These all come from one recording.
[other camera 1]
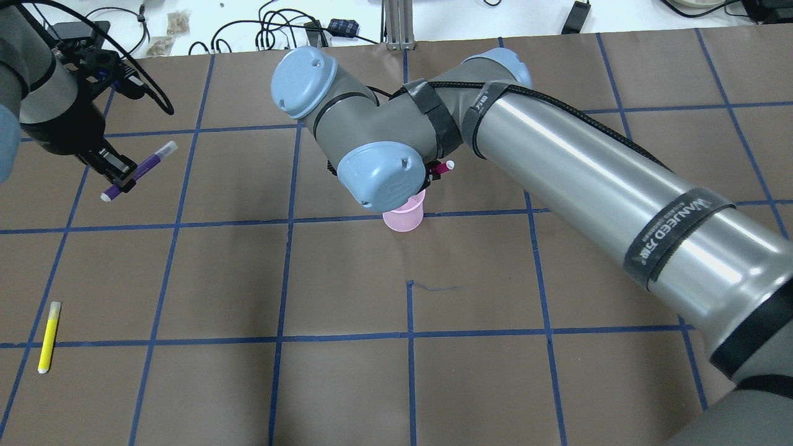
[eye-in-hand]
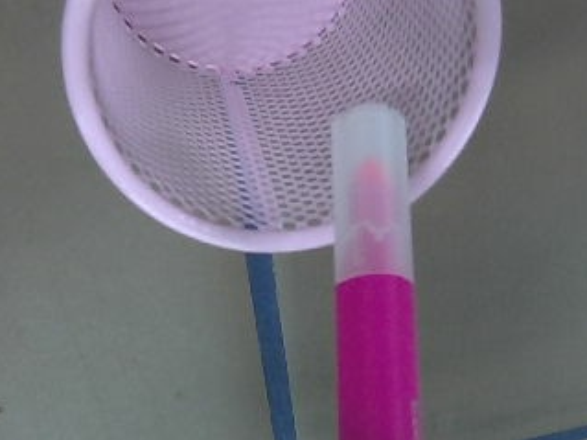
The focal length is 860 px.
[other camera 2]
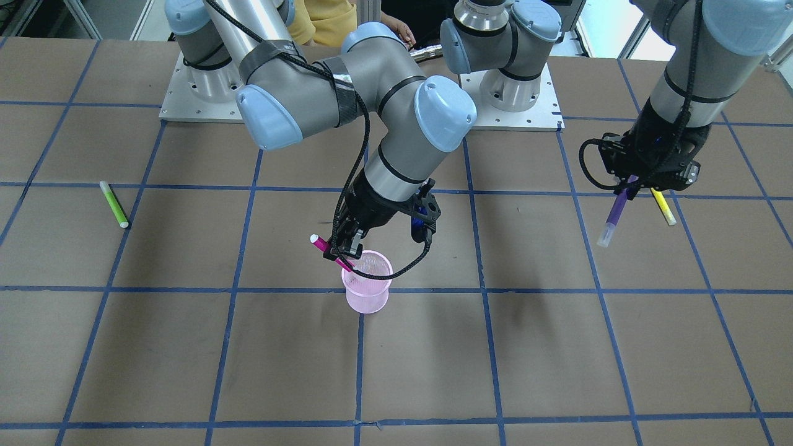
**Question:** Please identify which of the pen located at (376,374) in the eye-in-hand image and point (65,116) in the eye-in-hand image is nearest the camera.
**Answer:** The pen located at (376,374) in the eye-in-hand image.

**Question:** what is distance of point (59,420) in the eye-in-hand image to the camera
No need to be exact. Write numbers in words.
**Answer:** Thirty-five centimetres.

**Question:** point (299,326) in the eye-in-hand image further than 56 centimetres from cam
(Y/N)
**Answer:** N.

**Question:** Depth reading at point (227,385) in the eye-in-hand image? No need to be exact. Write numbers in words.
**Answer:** Thirty-five centimetres.

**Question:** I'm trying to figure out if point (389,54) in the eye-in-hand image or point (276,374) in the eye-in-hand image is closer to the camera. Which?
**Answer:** Point (389,54) in the eye-in-hand image.

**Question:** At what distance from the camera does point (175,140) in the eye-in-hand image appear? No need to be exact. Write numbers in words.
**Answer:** Twenty-two centimetres.

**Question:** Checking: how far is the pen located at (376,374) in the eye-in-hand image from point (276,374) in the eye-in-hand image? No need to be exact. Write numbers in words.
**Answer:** Twenty-one centimetres.

